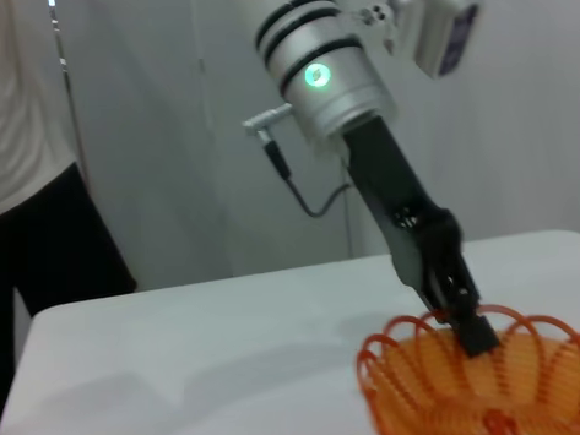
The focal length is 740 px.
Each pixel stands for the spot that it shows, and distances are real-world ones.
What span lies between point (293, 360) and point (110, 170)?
159.0cm

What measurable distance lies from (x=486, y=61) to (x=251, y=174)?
948 mm

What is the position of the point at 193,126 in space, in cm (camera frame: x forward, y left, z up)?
(207.9, 27.2, 25.5)

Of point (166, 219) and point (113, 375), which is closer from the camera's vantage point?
point (113, 375)

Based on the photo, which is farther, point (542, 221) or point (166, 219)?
point (166, 219)

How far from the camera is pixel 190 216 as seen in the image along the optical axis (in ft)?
7.042

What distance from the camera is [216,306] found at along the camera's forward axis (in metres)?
0.715

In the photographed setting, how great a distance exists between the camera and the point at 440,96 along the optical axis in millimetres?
1488

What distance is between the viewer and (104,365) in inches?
23.62

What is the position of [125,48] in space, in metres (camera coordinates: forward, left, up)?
(2.005, 0.442, 0.455)

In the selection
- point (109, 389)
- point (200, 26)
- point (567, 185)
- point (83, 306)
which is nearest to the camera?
point (109, 389)

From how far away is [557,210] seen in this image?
3.860 feet

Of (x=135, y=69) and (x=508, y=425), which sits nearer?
(x=508, y=425)

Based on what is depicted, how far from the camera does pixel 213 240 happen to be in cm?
217.6

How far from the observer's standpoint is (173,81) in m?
2.041

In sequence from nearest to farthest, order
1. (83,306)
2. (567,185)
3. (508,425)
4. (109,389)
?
(508,425) < (109,389) < (83,306) < (567,185)

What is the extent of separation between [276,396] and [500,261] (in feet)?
1.160

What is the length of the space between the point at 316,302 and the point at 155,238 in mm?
1497

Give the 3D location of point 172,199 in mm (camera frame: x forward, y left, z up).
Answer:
(2125, 339, 53)

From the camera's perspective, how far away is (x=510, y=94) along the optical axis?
1251mm

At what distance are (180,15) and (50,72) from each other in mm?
380

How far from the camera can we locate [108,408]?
53.0 centimetres

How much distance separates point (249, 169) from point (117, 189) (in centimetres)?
37.9
